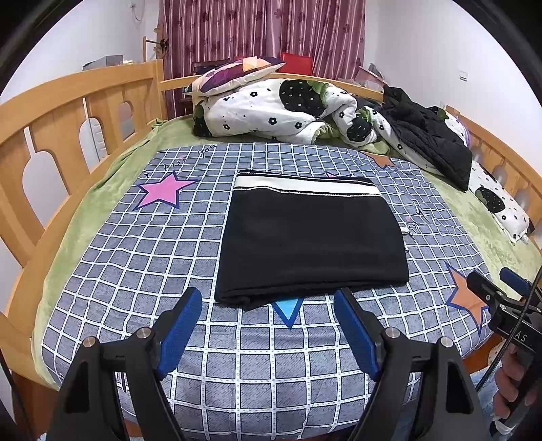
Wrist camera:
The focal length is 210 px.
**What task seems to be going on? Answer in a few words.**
Folding a black garment

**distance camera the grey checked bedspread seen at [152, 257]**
Its depth is about 32.4 cm.

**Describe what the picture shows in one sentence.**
A pair of black shorts or pants lies on a bed with a checked, star-patterned cover, with black gripper fingers at the bottom and piled bedding near the headboard.

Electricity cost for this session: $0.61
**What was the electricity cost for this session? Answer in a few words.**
$0.61

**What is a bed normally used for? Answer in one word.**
Sleeping

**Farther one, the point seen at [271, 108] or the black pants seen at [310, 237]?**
The point seen at [271, 108] is deeper.

